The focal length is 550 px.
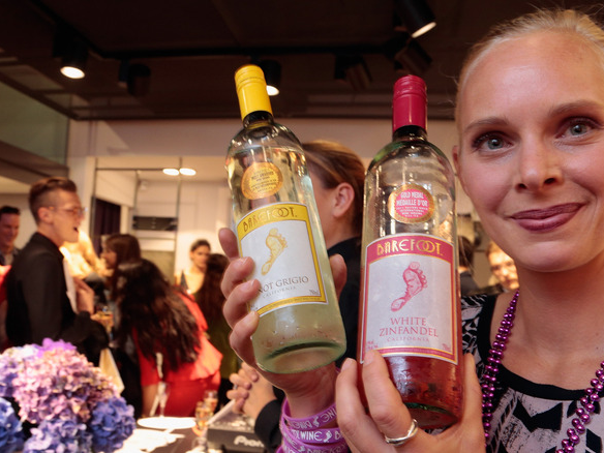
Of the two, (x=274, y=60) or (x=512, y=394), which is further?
(x=274, y=60)

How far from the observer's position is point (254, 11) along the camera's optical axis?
3.51 metres

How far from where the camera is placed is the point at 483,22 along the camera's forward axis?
353 centimetres

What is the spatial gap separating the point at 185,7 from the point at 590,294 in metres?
3.33

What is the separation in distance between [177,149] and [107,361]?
344 cm

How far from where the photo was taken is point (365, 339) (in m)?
0.55

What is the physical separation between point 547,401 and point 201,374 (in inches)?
92.3

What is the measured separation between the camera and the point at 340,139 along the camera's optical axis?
541cm

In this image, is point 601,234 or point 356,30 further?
point 356,30

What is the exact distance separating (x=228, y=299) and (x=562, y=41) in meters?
0.51

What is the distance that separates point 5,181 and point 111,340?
118 inches

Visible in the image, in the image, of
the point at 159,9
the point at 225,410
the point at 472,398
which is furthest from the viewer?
the point at 159,9

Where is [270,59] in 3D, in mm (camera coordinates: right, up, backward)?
(-239, 1258, -4165)

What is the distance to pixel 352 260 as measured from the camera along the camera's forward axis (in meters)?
1.38

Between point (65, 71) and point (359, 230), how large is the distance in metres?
3.25

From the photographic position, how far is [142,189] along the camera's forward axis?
243 inches

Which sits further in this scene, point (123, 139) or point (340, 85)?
point (123, 139)

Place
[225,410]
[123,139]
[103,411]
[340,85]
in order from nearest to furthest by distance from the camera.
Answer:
1. [103,411]
2. [225,410]
3. [340,85]
4. [123,139]

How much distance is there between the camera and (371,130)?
537cm

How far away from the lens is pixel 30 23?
146 inches

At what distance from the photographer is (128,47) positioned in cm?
408

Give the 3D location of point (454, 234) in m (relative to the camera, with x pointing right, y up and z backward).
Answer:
(0.16, -0.01, -0.58)

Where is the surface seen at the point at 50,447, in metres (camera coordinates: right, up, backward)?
(-0.58, -0.51, -1.25)
